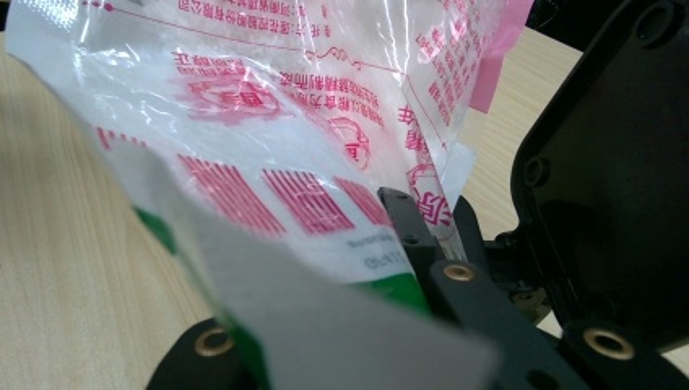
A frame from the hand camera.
In this photo, of point (39, 246) and point (571, 36), the more distant one is point (571, 36).
From the lens, point (637, 200) is about 8.4 centimeters away.
Point (637, 200) and point (577, 132) are 3.0 centimeters apart.
Along the camera's viewing axis, point (647, 257) is 7.9 centimeters out.
Point (77, 299) lies at roughly 18.0 centimeters from the camera.
